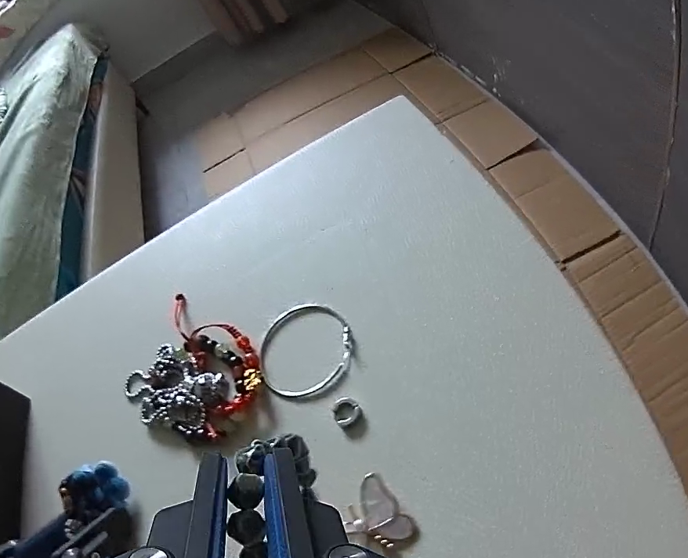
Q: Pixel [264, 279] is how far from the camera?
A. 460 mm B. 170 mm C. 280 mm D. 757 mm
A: C. 280 mm
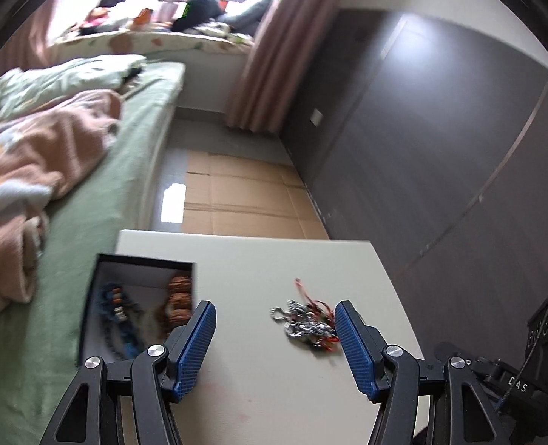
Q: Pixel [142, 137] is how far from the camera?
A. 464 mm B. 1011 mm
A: A. 464 mm
